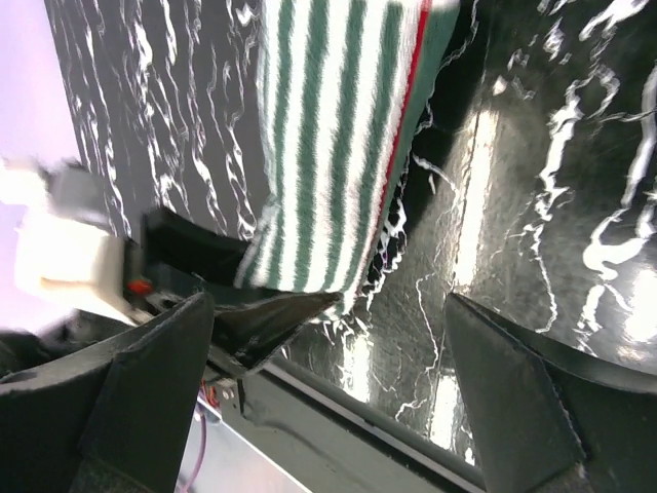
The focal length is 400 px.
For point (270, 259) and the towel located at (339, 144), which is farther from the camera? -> Point (270, 259).
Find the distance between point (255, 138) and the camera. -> 33.8 cm.
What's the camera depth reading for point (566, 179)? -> 20.1 cm.
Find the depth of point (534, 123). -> 20.3 cm.
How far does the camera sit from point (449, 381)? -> 28.5 cm.
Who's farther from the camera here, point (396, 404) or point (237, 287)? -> Point (396, 404).
